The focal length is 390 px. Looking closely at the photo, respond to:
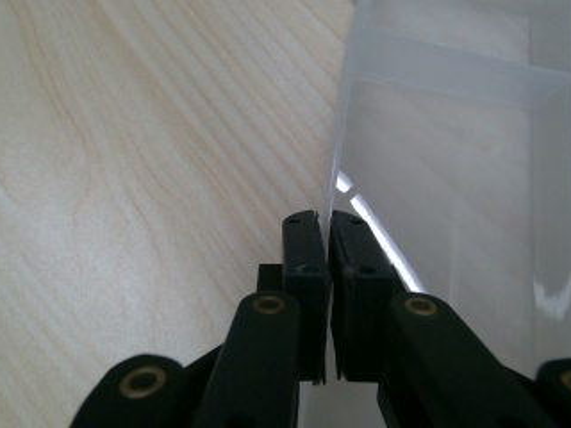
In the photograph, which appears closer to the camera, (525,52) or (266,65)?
(525,52)

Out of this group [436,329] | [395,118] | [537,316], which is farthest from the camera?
[395,118]

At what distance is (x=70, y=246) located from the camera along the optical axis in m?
0.119

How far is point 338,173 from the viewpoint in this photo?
10.5 centimetres

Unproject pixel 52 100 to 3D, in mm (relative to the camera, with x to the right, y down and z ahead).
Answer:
(-80, -39, 132)

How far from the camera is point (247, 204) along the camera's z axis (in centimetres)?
12.5

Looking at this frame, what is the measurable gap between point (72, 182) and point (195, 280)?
0.052 metres

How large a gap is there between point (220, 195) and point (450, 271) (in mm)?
71

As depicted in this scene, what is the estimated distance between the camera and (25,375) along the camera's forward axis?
0.360ft

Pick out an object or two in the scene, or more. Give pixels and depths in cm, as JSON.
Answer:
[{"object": "box wall", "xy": [343, 134], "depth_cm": 10.8}]

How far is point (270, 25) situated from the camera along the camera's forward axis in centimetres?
14.2

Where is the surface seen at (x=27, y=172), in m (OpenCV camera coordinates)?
(-0.084, -0.014, 0.125)

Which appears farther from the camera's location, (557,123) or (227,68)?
(227,68)

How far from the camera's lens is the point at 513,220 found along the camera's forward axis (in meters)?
0.095

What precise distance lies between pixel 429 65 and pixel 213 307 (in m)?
0.096

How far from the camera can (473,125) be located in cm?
10.5

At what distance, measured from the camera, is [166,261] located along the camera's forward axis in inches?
4.70
